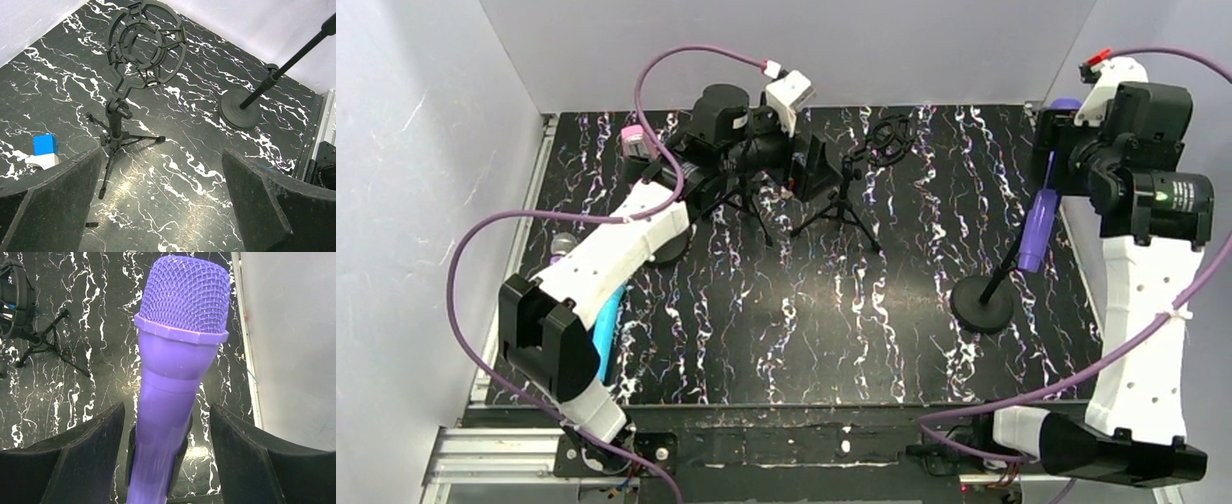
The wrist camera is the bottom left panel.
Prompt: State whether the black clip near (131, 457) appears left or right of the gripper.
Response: left

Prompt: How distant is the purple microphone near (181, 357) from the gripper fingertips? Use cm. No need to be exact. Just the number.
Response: 6

